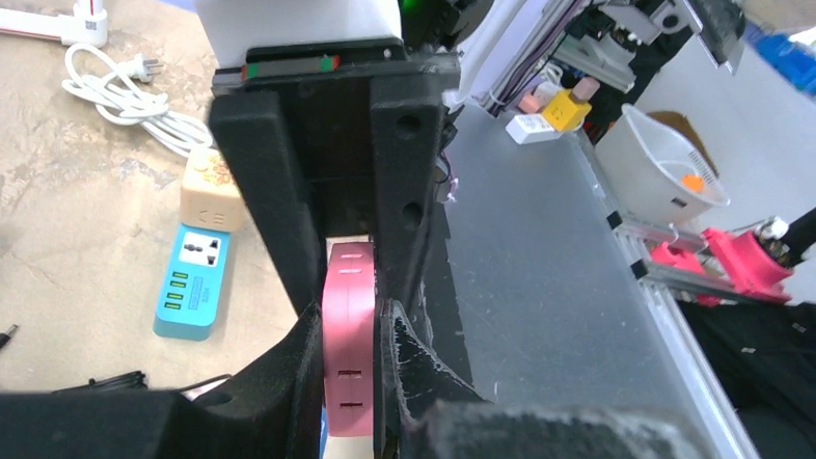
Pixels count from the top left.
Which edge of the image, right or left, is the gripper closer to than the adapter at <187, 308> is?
Right
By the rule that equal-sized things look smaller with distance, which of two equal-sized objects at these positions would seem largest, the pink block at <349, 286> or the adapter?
The pink block
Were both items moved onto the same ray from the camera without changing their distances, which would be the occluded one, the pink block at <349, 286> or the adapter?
The adapter
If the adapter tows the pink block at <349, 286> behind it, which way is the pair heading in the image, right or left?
Left
